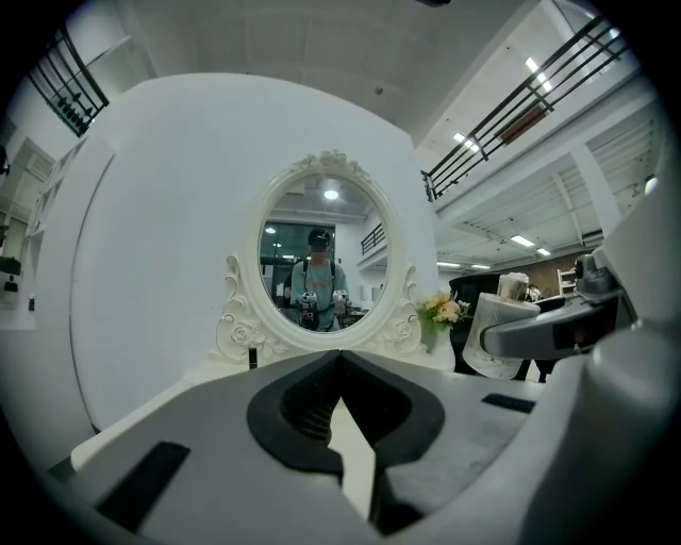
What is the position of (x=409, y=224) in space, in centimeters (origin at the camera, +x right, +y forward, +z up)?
(28.1, 59.9, 19.4)

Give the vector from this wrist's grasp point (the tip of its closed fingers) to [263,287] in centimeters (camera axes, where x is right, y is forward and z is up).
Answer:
(-23.4, 34.7, 0.7)

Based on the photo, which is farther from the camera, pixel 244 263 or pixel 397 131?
pixel 397 131

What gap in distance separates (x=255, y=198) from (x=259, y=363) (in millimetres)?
517

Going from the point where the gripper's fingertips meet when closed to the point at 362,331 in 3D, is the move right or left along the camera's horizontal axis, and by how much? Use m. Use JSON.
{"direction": "right", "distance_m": 0.064}

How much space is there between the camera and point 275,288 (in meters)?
0.477

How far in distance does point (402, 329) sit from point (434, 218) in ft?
10.105

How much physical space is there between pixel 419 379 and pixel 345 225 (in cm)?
56.7

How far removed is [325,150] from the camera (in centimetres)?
55.4

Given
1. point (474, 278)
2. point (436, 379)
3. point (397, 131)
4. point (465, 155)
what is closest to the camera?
point (436, 379)

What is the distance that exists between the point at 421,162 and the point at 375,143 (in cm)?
406.6

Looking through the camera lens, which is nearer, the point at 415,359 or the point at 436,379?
the point at 436,379

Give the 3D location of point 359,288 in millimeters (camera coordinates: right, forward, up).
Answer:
(69, 545, -56)

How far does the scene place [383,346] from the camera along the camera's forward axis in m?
0.487

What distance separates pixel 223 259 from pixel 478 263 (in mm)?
6122

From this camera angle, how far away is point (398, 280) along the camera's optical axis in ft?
1.747

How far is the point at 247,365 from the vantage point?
1.275 feet

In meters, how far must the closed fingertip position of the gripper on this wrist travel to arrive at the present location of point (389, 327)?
0.439

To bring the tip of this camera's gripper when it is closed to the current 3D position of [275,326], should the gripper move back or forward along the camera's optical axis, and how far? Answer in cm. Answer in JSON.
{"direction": "forward", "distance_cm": 31.6}

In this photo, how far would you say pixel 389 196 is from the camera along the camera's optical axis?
1.943 ft

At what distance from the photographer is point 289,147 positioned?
0.526m

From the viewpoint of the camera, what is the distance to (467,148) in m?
2.115

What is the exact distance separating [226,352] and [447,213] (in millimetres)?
3411

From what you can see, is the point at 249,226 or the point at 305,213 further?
the point at 305,213

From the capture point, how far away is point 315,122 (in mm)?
581

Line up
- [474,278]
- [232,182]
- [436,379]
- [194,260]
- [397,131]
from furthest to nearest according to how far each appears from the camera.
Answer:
1. [397,131]
2. [474,278]
3. [232,182]
4. [194,260]
5. [436,379]

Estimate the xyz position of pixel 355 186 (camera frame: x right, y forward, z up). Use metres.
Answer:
(0.067, 0.585, 0.336)
